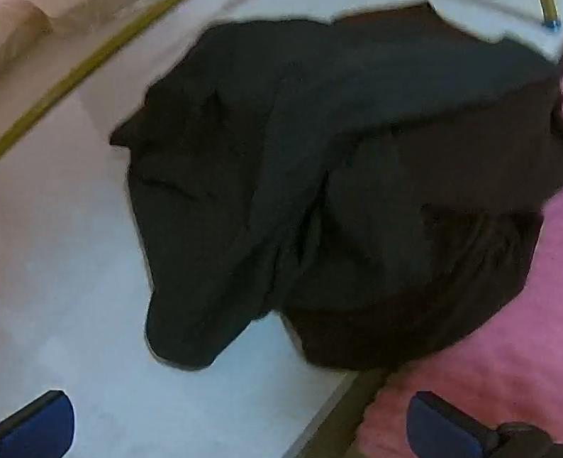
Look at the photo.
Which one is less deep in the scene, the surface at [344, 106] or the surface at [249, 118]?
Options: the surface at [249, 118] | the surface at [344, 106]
the surface at [344, 106]
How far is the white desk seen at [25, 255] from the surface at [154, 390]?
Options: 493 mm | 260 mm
260 mm
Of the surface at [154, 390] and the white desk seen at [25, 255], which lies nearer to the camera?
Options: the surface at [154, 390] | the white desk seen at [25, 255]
the surface at [154, 390]
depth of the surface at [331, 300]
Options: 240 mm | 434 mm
434 mm
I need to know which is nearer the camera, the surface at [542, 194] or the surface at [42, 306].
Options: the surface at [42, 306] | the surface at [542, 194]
the surface at [542, 194]
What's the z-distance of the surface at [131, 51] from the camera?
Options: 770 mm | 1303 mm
770 mm
